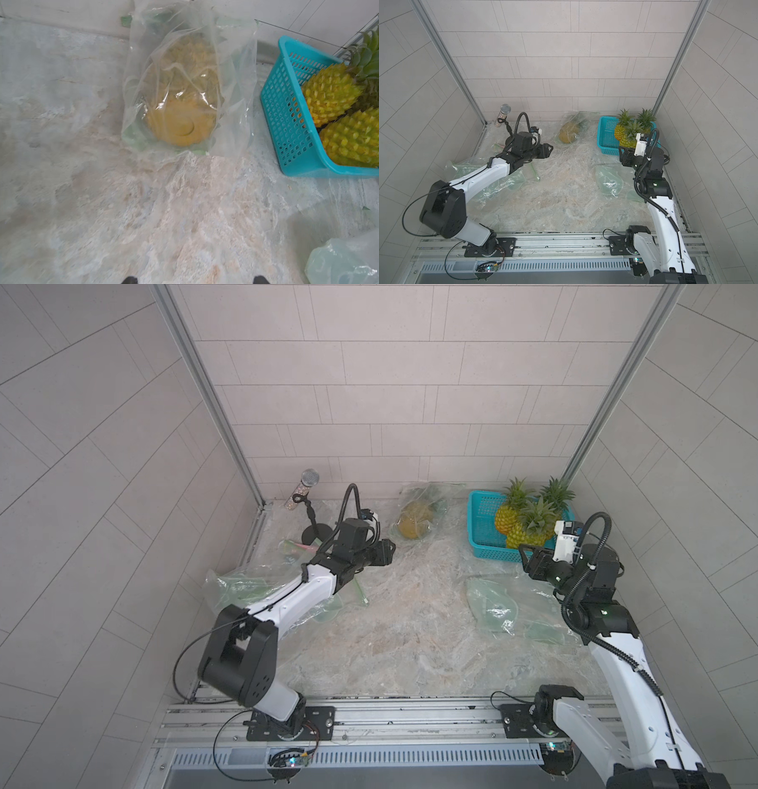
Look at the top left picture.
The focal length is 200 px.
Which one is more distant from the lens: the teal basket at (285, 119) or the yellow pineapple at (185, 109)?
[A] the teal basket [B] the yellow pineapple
[A] the teal basket
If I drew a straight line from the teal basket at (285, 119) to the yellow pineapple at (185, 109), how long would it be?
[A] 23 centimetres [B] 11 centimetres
[A] 23 centimetres
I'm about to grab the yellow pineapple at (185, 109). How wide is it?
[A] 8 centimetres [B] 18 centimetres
[A] 8 centimetres
